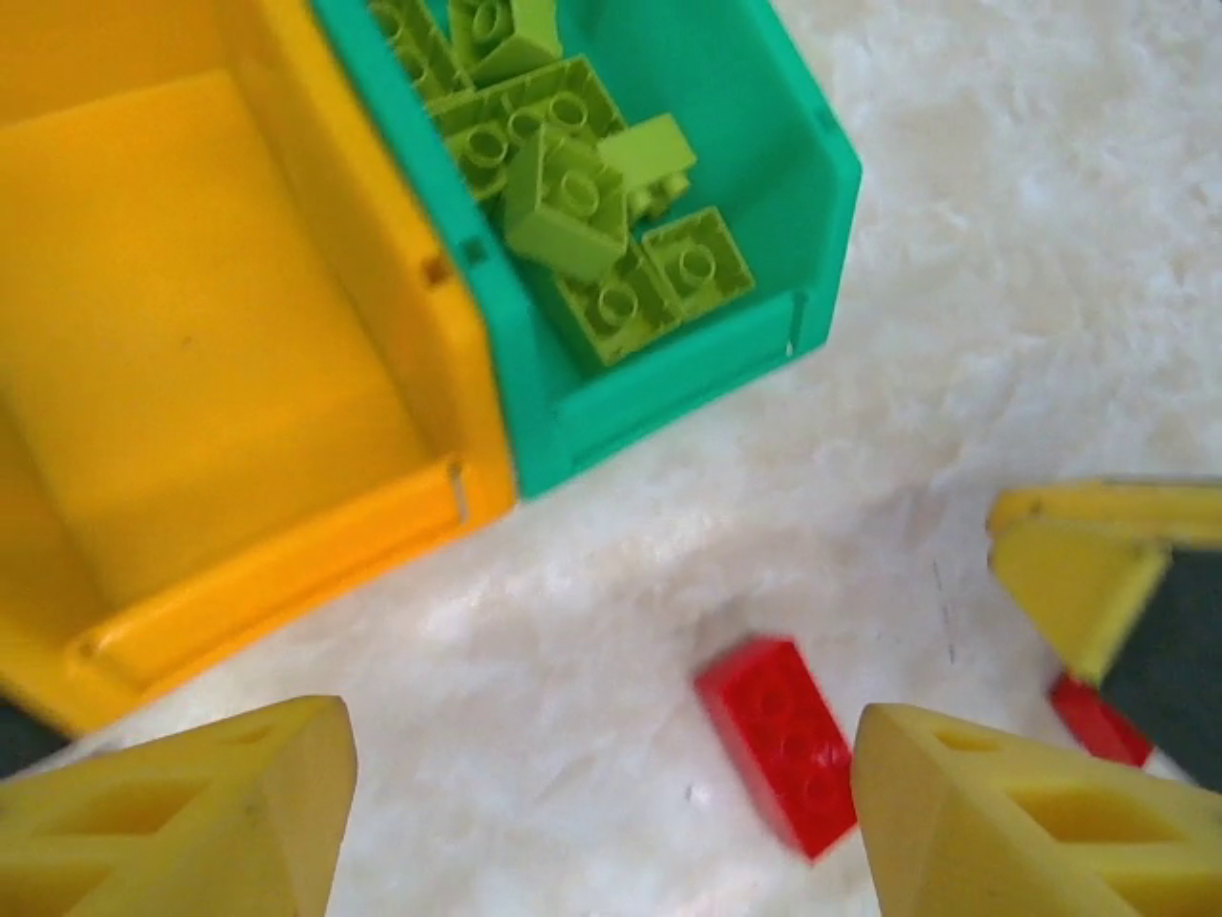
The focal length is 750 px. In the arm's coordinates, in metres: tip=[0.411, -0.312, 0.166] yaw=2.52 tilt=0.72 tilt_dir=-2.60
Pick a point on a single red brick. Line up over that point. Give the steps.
Single red brick: at (774, 742)
Spot straight below the gripper: (444, 666)
Gap right in the picture ≈ 0.101 m
Gap up in the picture ≈ -0.024 m
Picture right, in the arm's axes = (cos(yaw), sin(yaw)) = (cos(2.52), sin(2.52)) = (-0.813, 0.582)
Picture up, in the arm's axes = (-sin(yaw), cos(yaw)) = (-0.582, -0.813)
Move = gap right × picture right + gap up × picture up = 0.101 × (-0.813, 0.582) + (-0.024) × (-0.582, -0.813) = (-0.068, 0.078) m
New position = tip + move = (0.411, -0.312) + (-0.068, 0.078) = (0.343, -0.234) m
Distance to move = √((-0.068)² + 0.078²) = 0.103 m
Lined up before the move (within 0.02 m)? 0.103 ≥ 0.02, so no
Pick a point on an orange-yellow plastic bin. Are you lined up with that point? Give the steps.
Orange-yellow plastic bin: at (212, 325)
Spot straight below the gripper: (444, 666)
Gap right in the picture ≈ -0.074 m
Gap up in the picture ≈ 0.100 m
Picture right, in the arm's axes = (cos(yaw), sin(yaw)) = (cos(2.52), sin(2.52)) = (-0.813, 0.582)
Picture up, in the arm's axes = (-sin(yaw), cos(yaw)) = (-0.582, -0.813)
Move = gap right × picture right + gap up × picture up = -0.074 × (-0.813, 0.582) + 0.100 × (-0.582, -0.813) = (0.002, -0.124) m
New position = tip + move = (0.411, -0.312) + (0.002, -0.124) = (0.413, -0.436) m
Distance to move = √(0.002² + (-0.124)²) = 0.124 m
Lined up (within 0.02 m)? 0.124 ≥ 0.02, so no
